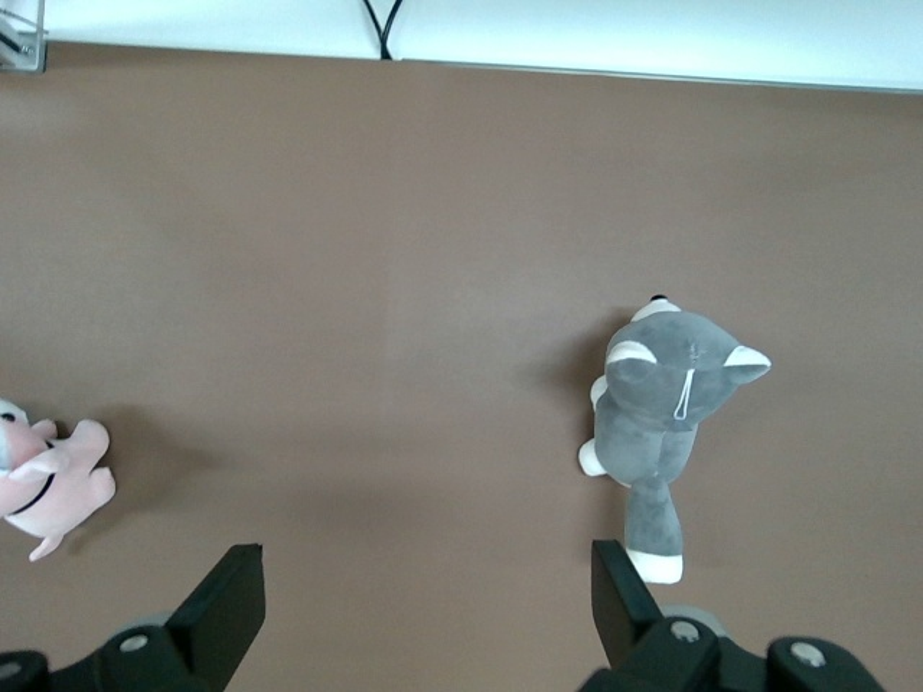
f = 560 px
<question>tool tip to the husky at column 667, row 417, distance please</question>
<answer>approx 0.391m</answer>
